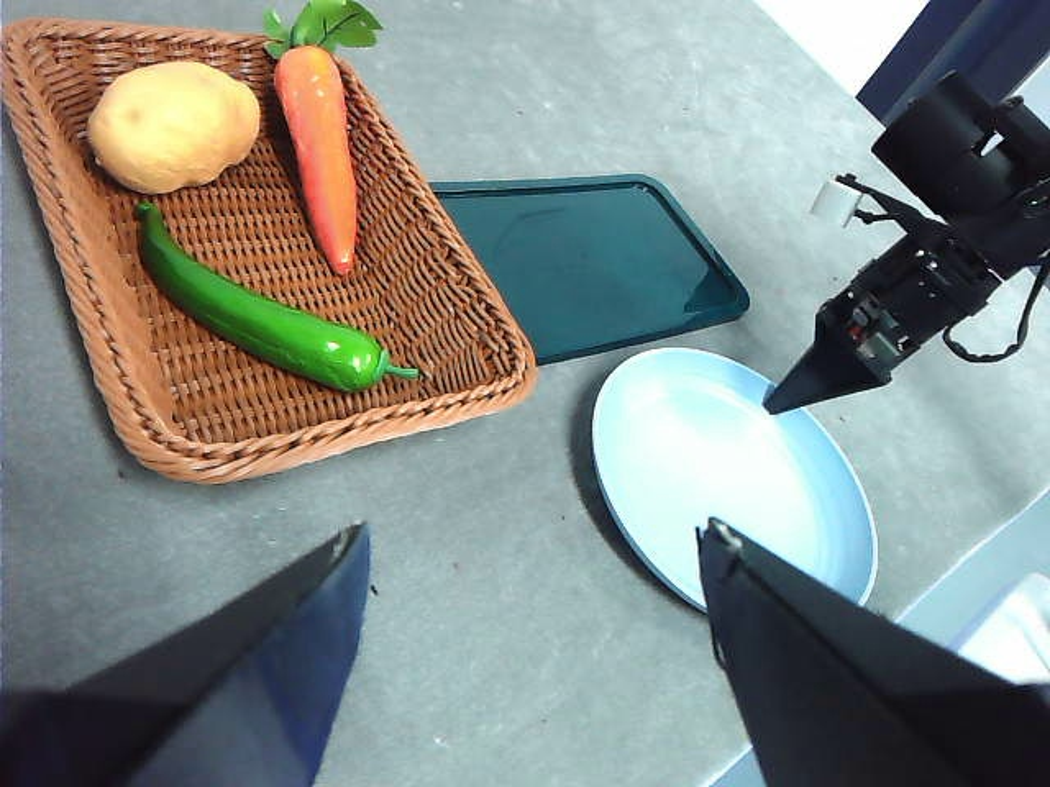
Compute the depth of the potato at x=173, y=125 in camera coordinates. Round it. 38 cm, roughly.
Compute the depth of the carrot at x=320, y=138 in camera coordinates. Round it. 43 cm, roughly.
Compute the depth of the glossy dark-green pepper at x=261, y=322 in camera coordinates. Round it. 36 cm, roughly.
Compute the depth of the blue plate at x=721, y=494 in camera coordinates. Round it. 47 cm, roughly.
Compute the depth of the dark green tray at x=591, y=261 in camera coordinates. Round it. 56 cm, roughly.
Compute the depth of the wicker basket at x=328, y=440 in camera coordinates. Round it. 31 cm, roughly.
